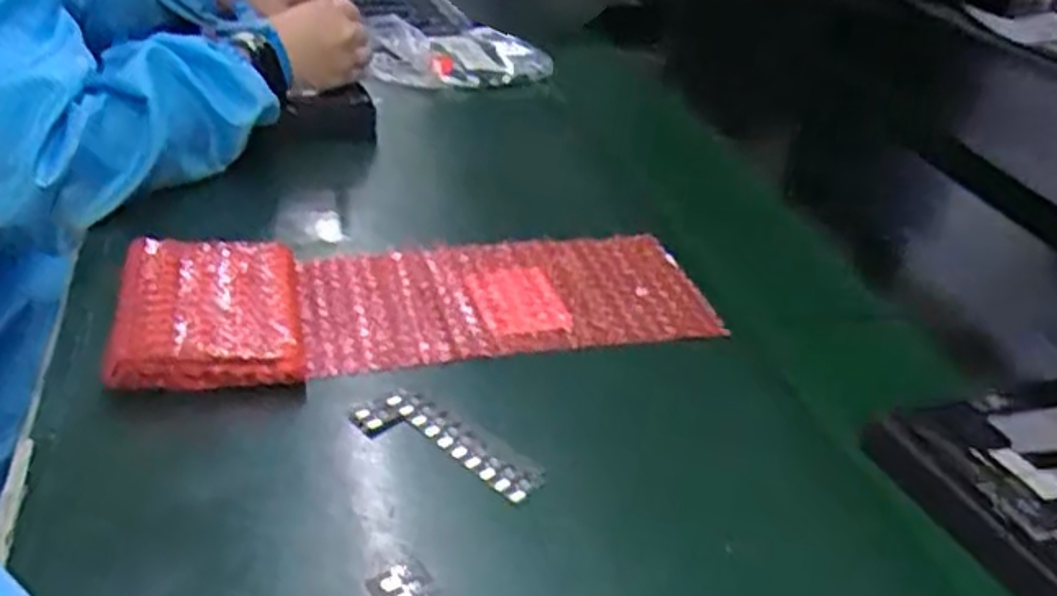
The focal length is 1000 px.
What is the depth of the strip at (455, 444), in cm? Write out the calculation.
Edges: (360, 404), (540, 486)
Actual size ~ 9.5 cm
Apparent size = sqrt((540 - 360)**2 + (486 - 404)**2) = 198 px
Depth = focal length * actual size / apparent size = 1000 * 9.5 / 198 = 48.0 cm
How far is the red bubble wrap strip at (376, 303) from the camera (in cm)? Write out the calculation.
Edges: (112, 315), (714, 311)
Actual size ~ 35.5 cm
Apparent size = sqrt((714 - 112)**2 + (315 - 311)**2) = 602 px
Depth = focal length * actual size / apparent size = 1000 * 35.5 / 602 = 59.0 cm
